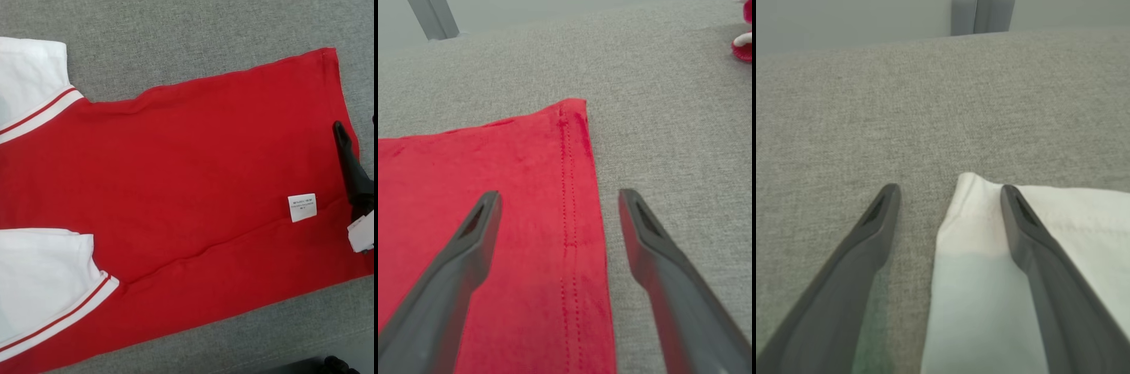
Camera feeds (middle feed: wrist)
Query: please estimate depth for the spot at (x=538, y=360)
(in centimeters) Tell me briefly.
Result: In camera coordinates, the spot at (x=538, y=360) has a depth of 11.2 centimeters.
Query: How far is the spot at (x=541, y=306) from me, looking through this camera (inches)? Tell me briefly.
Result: The distance from the camera to the spot at (x=541, y=306) is 4.8 inches.
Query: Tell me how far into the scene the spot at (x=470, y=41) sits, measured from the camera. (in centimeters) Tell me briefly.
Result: The estimated depth of the spot at (x=470, y=41) from the camera is 28.9 centimeters.
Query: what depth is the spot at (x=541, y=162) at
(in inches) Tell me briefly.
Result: From where the picture was taken, the spot at (x=541, y=162) is about 6.5 inches away.
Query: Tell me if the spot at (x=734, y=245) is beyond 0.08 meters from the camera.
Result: Yep.
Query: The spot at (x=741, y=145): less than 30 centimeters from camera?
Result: Yep.
